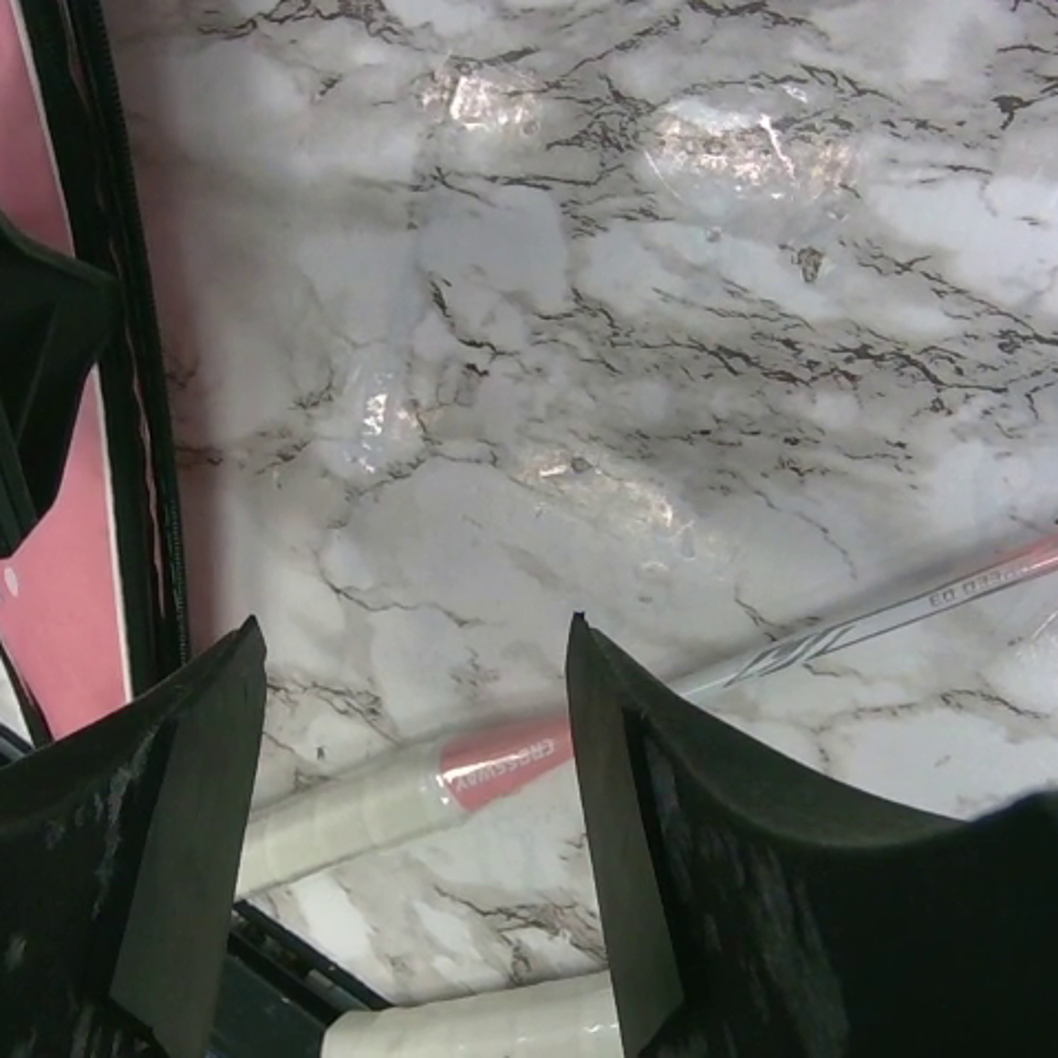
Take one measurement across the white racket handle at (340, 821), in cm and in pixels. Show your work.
True span ≈ 2.3 cm
Opposite edges: (326, 783), (353, 856)
Apparent span = √((353 − 326)² + (856 − 783)²) = 78 px
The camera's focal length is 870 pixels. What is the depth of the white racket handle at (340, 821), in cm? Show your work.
Depth = focal length × true span / apparent span = 870 × 2.3 / 78 = 25.7 cm
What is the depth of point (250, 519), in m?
0.282
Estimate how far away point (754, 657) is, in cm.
21.0
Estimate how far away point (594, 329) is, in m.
0.210
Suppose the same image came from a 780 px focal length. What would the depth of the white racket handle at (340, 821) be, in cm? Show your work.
Depth = focal length × true span / apparent span = 780 × 2.3 / 78 = 23.0 cm
